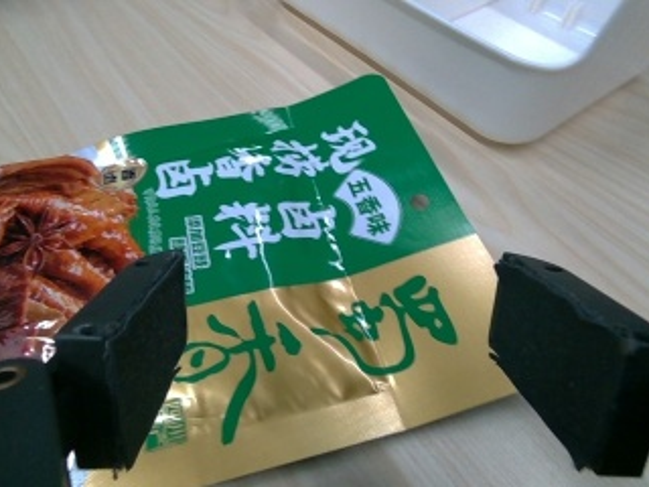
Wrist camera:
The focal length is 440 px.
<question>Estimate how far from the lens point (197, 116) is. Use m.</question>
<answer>about 0.236 m</answer>
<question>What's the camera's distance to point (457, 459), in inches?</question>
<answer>about 5.6 in</answer>
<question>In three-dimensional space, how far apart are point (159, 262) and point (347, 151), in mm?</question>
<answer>about 134 mm</answer>
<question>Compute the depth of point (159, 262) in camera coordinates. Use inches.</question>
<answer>about 3.5 in</answer>
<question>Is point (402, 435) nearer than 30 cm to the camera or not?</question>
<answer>yes</answer>
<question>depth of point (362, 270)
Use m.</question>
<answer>about 0.173 m</answer>
